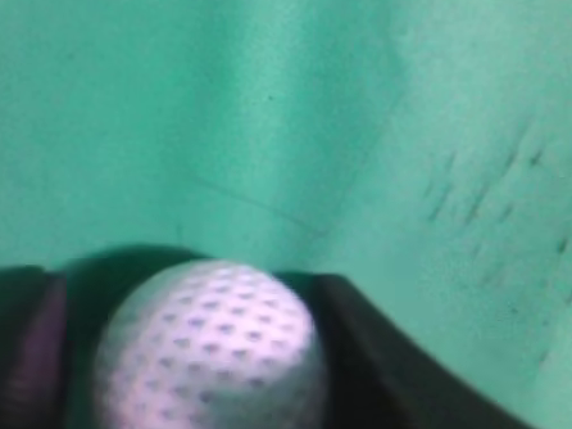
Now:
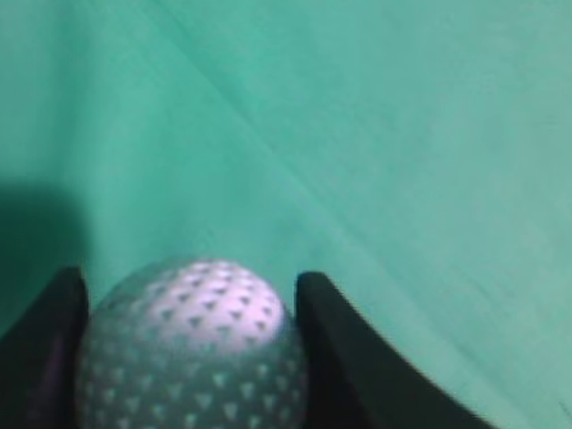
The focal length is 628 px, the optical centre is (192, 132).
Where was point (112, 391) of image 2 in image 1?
moved
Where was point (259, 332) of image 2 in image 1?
moved
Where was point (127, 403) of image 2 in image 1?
moved
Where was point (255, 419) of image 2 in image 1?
moved
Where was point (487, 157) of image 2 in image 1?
out of view
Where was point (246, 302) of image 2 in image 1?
moved
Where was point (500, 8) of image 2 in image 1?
out of view
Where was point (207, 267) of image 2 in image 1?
moved
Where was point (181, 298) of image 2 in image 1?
moved
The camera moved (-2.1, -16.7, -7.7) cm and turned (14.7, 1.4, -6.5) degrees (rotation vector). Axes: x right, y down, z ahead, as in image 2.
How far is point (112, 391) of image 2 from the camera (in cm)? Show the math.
In image 1: it moved, so can't triangulate
Depth ≈ 9.3 cm
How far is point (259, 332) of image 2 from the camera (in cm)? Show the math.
In image 1: it moved, so can't triangulate
Depth ≈ 9.9 cm
